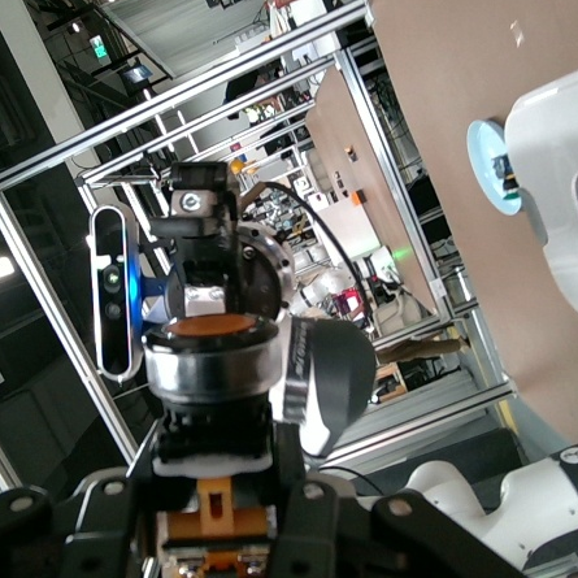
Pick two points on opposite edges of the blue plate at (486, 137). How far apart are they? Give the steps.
Actual size ≈ 18.1 cm
Edge pixels: (480, 121), (504, 213)
Size in the image = sqrt((504 - 480)^2 + (213 - 121)^2) = 95 px
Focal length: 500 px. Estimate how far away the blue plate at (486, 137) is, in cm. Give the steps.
Distance = focal length * actual size / size in the image = 500 * 18.1 / 95 = 95.3 cm
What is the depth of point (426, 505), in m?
0.110
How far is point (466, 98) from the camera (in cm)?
95.1
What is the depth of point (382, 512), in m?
0.108
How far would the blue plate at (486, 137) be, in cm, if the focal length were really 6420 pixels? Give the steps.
Distance = focal length * actual size / size in the image = 6420 * 18.1 / 95 = 1223.2 cm
